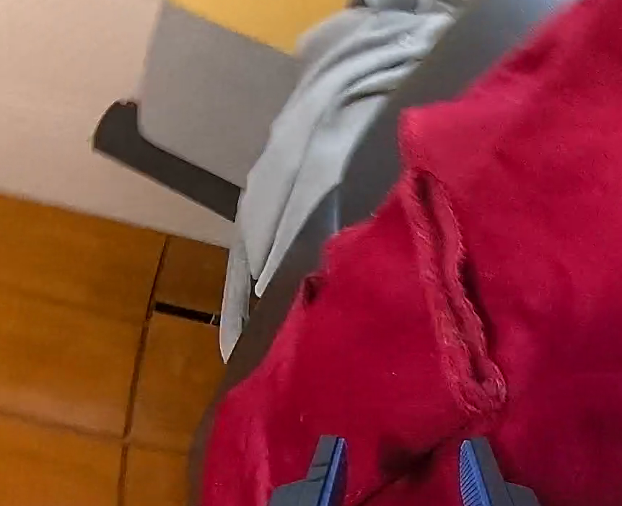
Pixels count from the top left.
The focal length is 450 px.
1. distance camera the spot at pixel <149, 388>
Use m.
1.204m
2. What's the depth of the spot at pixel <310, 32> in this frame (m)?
0.739m
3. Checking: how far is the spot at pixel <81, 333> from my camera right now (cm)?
122.3cm
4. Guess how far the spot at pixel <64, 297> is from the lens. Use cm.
127.2cm
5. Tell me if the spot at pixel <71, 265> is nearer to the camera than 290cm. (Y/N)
Y
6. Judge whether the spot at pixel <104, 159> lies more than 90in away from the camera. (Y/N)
N
